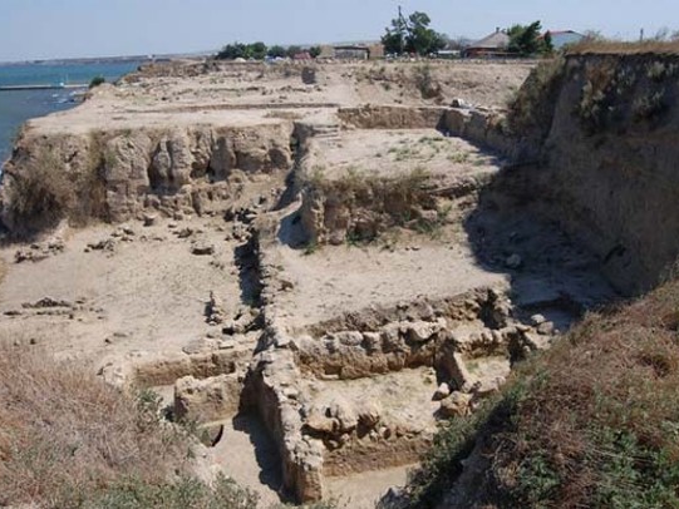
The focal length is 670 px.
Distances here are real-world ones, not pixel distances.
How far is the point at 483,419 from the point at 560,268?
7.77 meters

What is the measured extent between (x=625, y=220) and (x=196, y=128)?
13.4 m

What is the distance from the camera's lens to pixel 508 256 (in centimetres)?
1435

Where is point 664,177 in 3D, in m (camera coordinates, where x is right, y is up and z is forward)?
(5.95, 1.41, 12.08)

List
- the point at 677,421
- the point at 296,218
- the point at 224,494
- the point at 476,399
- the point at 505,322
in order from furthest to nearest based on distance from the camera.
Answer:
the point at 296,218 → the point at 505,322 → the point at 476,399 → the point at 224,494 → the point at 677,421

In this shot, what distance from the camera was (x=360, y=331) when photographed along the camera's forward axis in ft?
39.2

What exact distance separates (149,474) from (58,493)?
805 mm

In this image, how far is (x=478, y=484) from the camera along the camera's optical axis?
18.6 ft

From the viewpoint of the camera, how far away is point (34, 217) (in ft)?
65.1

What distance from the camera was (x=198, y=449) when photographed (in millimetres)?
7607

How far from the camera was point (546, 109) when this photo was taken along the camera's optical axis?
17270 millimetres

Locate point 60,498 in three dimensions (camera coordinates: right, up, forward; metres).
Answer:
(-2.25, -1.97, 5.40)

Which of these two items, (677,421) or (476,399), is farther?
(476,399)

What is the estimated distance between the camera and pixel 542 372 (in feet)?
19.7

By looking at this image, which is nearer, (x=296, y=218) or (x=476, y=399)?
(x=476, y=399)

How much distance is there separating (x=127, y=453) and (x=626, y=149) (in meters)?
11.3

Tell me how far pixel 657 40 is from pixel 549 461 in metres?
12.3

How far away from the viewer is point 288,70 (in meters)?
45.2

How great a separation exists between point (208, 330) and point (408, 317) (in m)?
3.83

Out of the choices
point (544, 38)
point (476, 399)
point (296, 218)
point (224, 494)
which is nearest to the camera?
point (224, 494)

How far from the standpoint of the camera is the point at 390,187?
1583 cm

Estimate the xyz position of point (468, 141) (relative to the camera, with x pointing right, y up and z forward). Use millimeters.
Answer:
(4022, 3533, 20622)

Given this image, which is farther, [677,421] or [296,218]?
[296,218]
